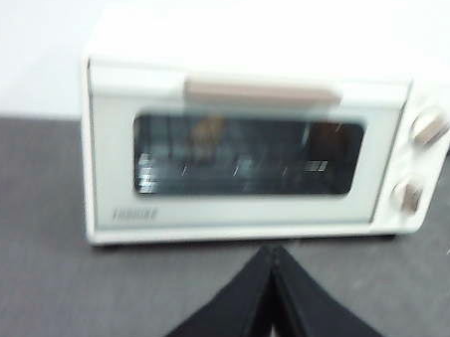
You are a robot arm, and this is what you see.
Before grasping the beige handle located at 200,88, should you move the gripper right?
no

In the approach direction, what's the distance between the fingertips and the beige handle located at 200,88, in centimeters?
26.9cm along the approach axis.

